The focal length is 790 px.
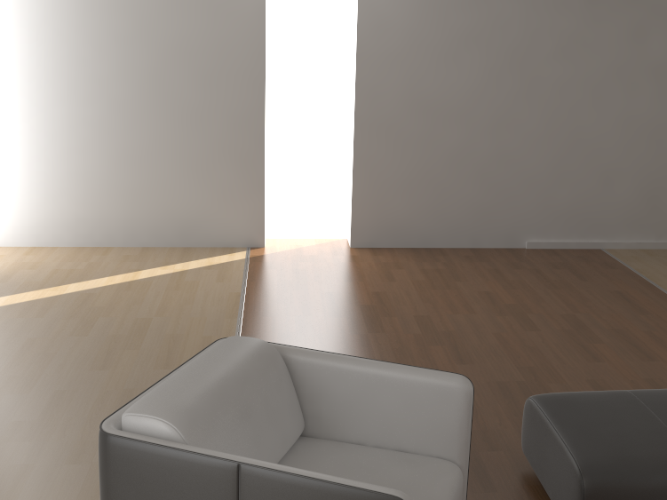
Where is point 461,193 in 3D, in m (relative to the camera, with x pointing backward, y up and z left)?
(-6.46, 0.47, -1.06)

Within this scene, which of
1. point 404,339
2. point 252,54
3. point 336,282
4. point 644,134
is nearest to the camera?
point 404,339

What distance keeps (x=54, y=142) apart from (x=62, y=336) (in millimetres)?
2124

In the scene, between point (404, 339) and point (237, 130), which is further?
point (237, 130)

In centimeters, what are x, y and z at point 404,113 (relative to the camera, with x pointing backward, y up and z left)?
(-625, 109, -57)

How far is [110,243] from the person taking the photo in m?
6.37

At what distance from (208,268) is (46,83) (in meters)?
1.86

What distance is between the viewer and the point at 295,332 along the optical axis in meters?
4.68

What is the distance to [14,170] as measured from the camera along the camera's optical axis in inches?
243

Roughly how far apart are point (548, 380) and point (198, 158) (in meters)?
3.37

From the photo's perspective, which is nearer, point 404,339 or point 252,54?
point 404,339

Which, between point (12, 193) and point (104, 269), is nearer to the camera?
point (104, 269)

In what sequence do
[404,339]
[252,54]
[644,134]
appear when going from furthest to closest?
1. [644,134]
2. [252,54]
3. [404,339]

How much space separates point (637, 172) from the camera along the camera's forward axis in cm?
652

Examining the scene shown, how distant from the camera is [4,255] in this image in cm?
609

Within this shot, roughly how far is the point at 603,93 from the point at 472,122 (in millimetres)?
1113

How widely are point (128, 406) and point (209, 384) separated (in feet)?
0.76

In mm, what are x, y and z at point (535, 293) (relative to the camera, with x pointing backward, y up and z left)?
(-5463, -305, -1418)

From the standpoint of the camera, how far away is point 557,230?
6608 millimetres

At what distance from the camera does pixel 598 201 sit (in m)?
6.56

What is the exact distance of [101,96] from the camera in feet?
19.9

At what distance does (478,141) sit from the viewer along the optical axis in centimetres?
635

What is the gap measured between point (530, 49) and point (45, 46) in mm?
3726
